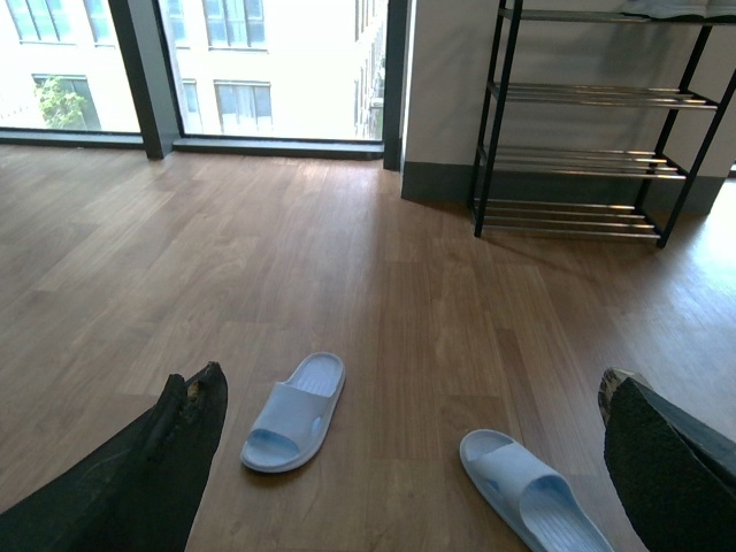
(1) Measure the straight-line distance from pixel (683, 94) to pixel (253, 214). (Unit: centimeters) A rough figure will do.
Solution: roughly 116 cm
(2) Quick one: depth of pixel (683, 94)? (Unit: centimeters) A rough figure will do.
Solution: roughly 113 cm
(3) How far into the scene is pixel (480, 274), counting from the camera? (Unit: centimeters) A rough figure will do.
Solution: roughly 105 cm
(4) Quick one: depth of pixel (698, 527)? (Unit: centimeters) A rough figure will do.
Solution: roughly 7 cm
(5) Quick check: how far is pixel (698, 527) from pixel (151, 90)? (Unit: centimeters) A rough figure will do.
Solution: roughly 185 cm
(6) Is pixel (253, 214) less than 200 cm from the camera? Return a boolean.
Solution: true
(7) Looking at this photo, what's the depth of pixel (79, 225)? (Unit: centimeters) A rough figure will do.
Solution: roughly 123 cm
